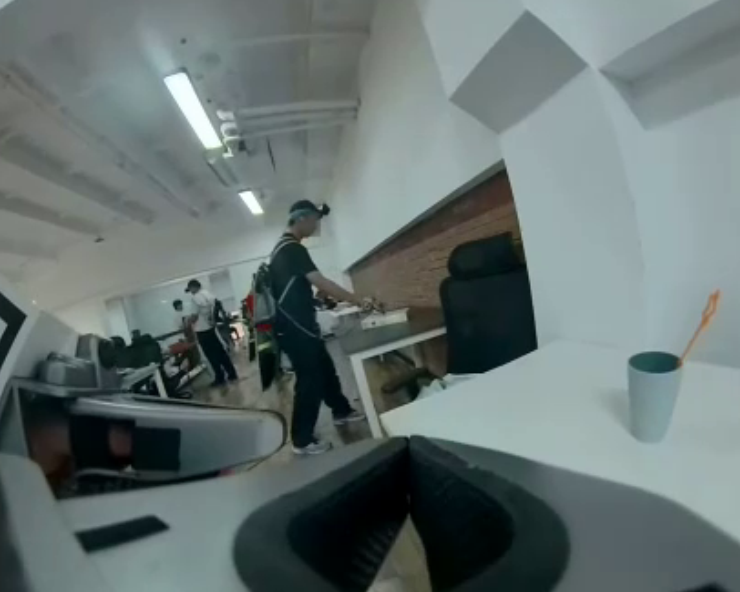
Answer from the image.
[INFO] nearest pick (the surface at [445, 244], the surface at [163, 259]): The surface at [445, 244]
[INFO] Euclidean distance the surface at [445, 244] to the surface at [341, 257]: 11.1 ft
[INFO] the surface at [454, 379]/the surface at [279, 86] farther from lens: The surface at [279, 86]
[INFO] the surface at [341, 257] depth from viewpoint: 16.3 ft
[INFO] direct distance the surface at [279, 86]–the surface at [454, 379]: 9.9 ft
[INFO] the surface at [215, 430] depth value: 0.4 ft
[INFO] the surface at [321, 166] camera depth: 14.0 ft
